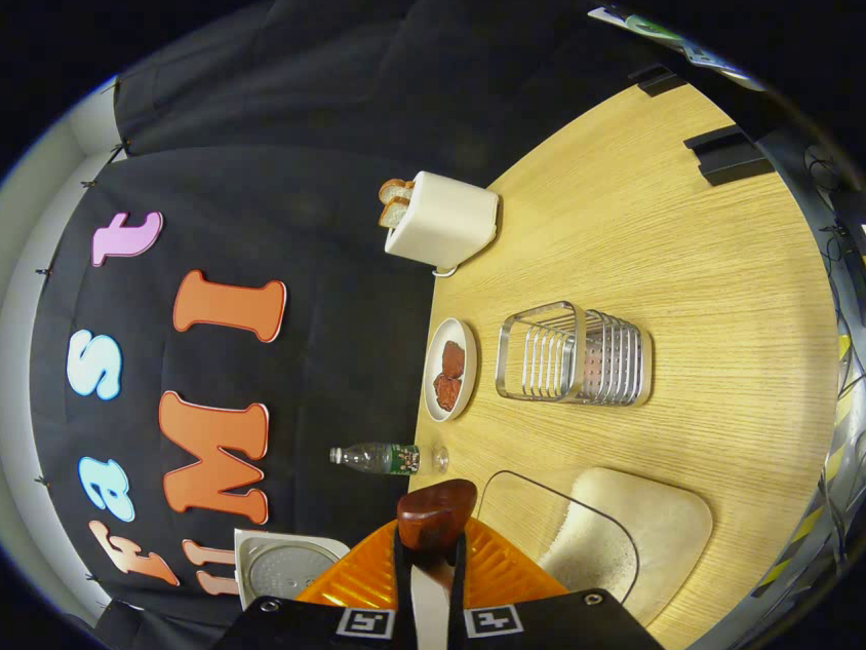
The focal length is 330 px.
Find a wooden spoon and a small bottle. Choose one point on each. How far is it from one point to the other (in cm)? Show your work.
Wooden spoon: pixel (436, 514), depth: about 10.4 cm
Small bottle: pixel (380, 458), depth: about 55.8 cm
Gap in the image plane: about 14.1 cm
Depth gap = 55.8 - 10.4 = 45.4 cm
Straight-line distance = sqrt(gap in the image plane^2 + depth gap^2) = sqrt(14.1^2 + 45.4^2) = 47.5 cm
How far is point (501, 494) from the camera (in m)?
0.43
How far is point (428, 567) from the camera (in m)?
0.11
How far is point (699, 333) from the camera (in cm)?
17.9
